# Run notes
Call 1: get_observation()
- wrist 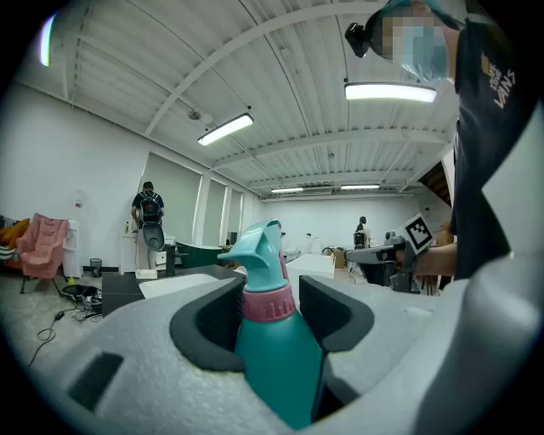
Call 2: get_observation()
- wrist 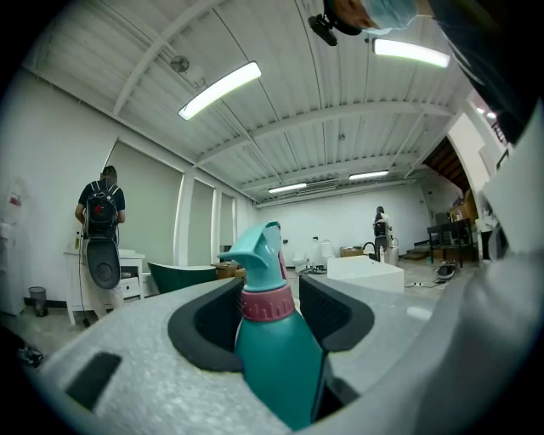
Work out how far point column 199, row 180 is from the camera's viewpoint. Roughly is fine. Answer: 2.9 meters
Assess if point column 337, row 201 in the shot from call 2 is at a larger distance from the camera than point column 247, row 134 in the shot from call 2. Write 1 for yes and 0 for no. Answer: 1
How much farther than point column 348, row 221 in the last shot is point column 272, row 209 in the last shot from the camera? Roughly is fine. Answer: 1.0 meters
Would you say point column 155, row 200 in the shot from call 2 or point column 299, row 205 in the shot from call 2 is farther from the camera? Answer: point column 299, row 205 in the shot from call 2
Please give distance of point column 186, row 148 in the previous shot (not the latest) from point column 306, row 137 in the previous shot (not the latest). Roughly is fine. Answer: 2.8 meters
